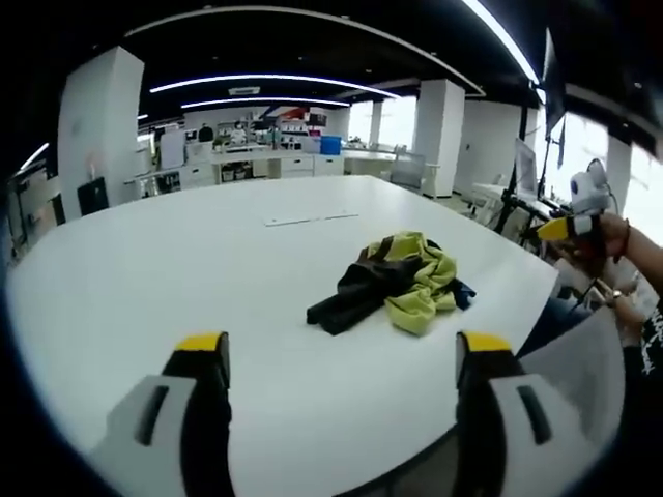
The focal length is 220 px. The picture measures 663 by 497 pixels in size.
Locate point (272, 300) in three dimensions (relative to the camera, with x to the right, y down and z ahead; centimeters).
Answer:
(-10.5, 8.7, 32.2)

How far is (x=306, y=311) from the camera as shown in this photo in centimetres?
31.0

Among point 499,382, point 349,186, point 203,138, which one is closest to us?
point 499,382

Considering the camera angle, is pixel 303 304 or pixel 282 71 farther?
pixel 282 71

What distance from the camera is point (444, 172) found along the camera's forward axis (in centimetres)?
398.1

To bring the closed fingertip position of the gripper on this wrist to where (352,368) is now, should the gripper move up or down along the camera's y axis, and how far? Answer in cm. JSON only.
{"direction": "down", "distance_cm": 9.5}

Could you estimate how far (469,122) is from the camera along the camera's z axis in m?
3.767

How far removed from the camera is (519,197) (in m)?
0.613

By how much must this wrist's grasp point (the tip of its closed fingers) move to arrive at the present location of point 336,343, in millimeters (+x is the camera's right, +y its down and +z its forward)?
(-3, 77, 138)

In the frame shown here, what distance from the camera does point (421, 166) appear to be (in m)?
2.688

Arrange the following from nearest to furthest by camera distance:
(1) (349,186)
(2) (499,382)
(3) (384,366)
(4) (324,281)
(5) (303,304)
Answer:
(2) (499,382), (3) (384,366), (5) (303,304), (4) (324,281), (1) (349,186)

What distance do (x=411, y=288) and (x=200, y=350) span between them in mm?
303

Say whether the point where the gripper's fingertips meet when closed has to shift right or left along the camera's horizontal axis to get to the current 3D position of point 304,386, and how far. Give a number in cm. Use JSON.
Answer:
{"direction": "left", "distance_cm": 3.7}

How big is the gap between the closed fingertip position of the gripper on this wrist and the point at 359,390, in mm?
137

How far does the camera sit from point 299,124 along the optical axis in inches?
210.44

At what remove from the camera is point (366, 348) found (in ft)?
0.844

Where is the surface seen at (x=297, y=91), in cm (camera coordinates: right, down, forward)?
(-125.8, -453.4, 524.1)

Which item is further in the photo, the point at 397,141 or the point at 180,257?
the point at 397,141

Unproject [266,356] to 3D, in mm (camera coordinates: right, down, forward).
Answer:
(-89, 136, 231)

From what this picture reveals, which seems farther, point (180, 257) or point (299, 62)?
point (299, 62)

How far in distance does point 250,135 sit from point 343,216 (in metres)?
5.546

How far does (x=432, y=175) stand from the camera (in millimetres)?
3671

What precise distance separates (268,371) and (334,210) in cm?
56.4

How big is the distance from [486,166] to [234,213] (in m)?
4.922

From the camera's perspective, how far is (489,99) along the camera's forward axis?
123.46 inches

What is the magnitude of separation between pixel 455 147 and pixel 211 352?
495.4 centimetres

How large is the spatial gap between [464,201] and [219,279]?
4.822 meters
